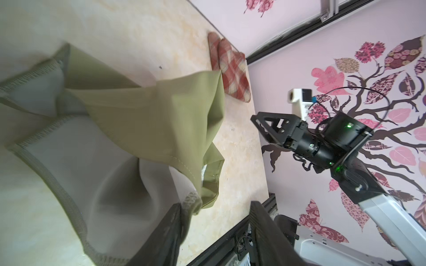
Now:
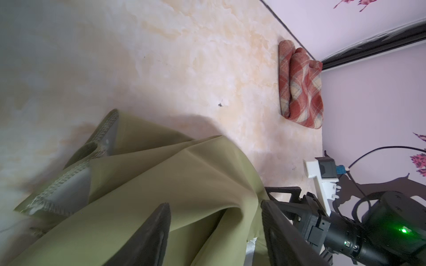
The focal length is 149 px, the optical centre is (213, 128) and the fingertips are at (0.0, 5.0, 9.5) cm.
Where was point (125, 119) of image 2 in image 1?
[75, 52]
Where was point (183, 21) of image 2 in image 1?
[121, 1]
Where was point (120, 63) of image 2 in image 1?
[67, 15]
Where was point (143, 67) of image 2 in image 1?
[88, 23]
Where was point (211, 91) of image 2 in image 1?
[151, 55]
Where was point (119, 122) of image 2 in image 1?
[70, 53]
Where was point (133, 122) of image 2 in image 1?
[83, 57]
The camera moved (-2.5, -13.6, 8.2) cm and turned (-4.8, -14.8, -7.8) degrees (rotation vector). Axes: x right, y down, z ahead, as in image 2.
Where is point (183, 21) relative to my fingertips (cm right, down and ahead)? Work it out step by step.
Match in image 1: (121, 1)
Lens distortion: small, but non-square pixels can throw off triangulation
Depth by eye ≈ 24.1 cm
Right of the camera ≈ -4.9 cm
Down from the camera ≈ -16.3 cm
From the fingertips = (right, down, depth) - fingertips = (-4.9, -16.3, 24.1) - (0.0, 5.0, 9.5) = (-4.9, -21.3, 14.6) cm
Would closing now pinch that exact spot? no
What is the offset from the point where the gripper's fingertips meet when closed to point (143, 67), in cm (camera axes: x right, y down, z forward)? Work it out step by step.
Match in image 1: (88, 23)
Lens distortion: small, but non-square pixels can throw off triangulation
Depth by eye ≈ 19.8 cm
Right of the camera ≈ -9.3 cm
Down from the camera ≈ -7.7 cm
From the fingertips = (right, down, depth) - fingertips = (-9.3, -7.7, 19.8) - (0.0, 5.0, 9.5) = (-9.3, -12.7, 10.3) cm
Would closing now pinch that exact spot? no
